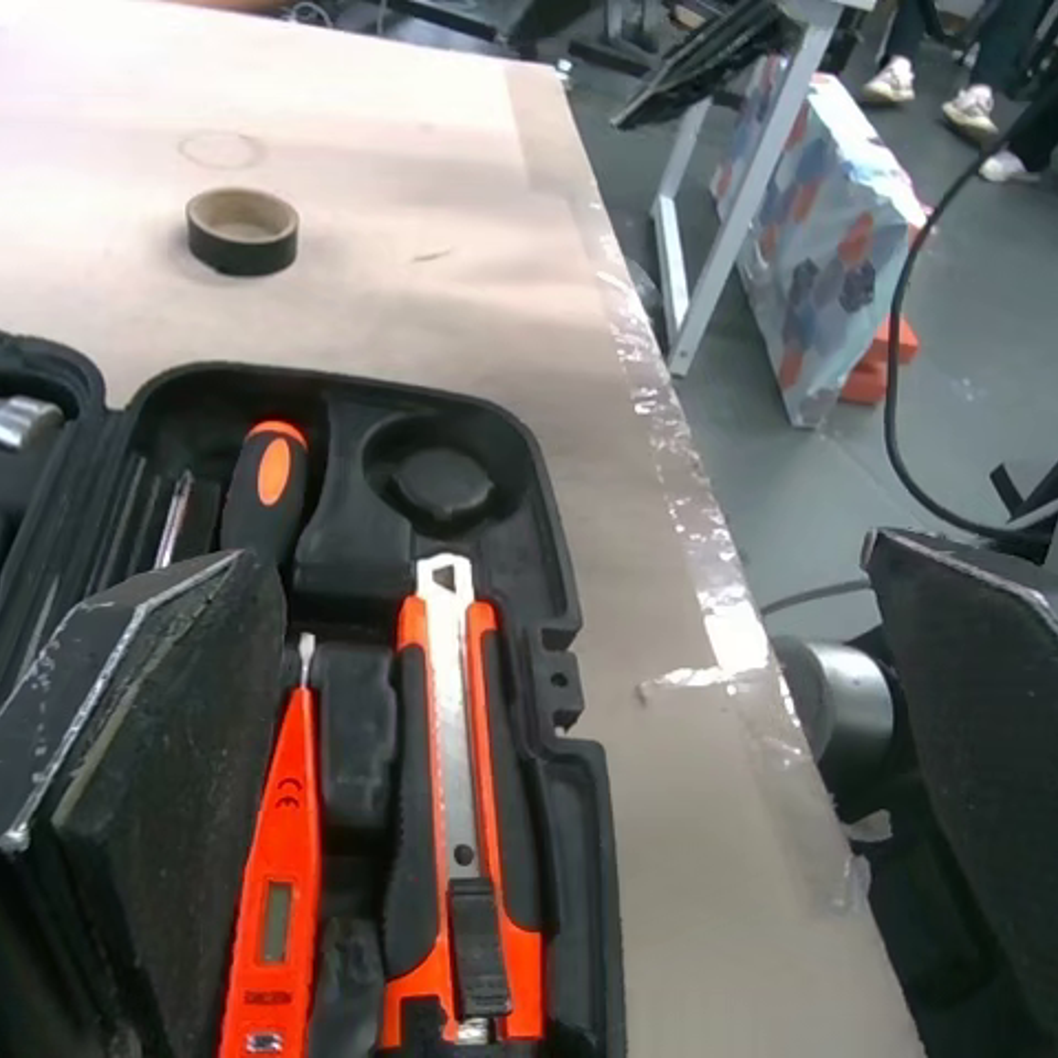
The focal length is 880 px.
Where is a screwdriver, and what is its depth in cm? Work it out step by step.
Pixel: (261, 512)
Edges: (233, 482), (303, 499)
Size in the image = sqrt((303 - 233)^2 + (499 - 482)^2) = 72 px
Physical size ≈ 2.3 cm
Depth = focal length * physical size / size in the image = 880 * 2.3 / 72 = 28.1 cm
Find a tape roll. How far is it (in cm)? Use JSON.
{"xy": [243, 232], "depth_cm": 38.9}
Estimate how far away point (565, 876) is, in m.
0.207
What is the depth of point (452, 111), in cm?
54.7
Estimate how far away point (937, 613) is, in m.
0.086
